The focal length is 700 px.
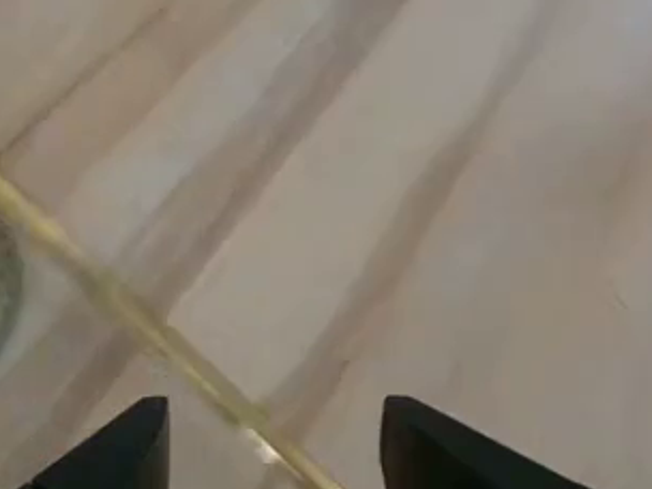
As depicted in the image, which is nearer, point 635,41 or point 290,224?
point 290,224

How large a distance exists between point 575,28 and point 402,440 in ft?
0.744

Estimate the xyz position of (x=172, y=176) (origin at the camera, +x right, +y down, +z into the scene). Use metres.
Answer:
(-0.047, -0.020, 0.205)

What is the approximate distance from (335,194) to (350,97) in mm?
42

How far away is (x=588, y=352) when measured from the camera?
0.653 feet

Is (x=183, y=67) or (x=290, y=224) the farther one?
(x=183, y=67)

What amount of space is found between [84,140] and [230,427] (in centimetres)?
10.1

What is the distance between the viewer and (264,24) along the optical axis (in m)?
0.252

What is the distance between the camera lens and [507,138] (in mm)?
241

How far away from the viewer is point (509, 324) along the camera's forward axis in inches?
7.83

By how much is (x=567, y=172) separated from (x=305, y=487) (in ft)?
0.445

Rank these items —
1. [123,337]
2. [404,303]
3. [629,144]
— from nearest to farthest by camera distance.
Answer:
[123,337], [404,303], [629,144]

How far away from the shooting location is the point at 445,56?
0.259 metres

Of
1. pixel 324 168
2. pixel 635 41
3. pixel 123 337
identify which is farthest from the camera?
pixel 635 41

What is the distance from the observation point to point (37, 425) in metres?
0.154

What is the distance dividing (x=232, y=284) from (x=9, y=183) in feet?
0.238

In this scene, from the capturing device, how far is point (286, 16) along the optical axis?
0.844ft

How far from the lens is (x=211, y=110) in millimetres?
224

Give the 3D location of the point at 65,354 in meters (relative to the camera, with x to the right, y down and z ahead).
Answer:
(-0.066, 0.028, 0.166)

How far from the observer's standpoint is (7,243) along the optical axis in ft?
0.582

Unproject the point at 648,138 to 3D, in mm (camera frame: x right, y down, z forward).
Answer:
(104, -34, 253)

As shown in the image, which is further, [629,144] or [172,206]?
[629,144]

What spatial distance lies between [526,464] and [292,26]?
0.203 metres
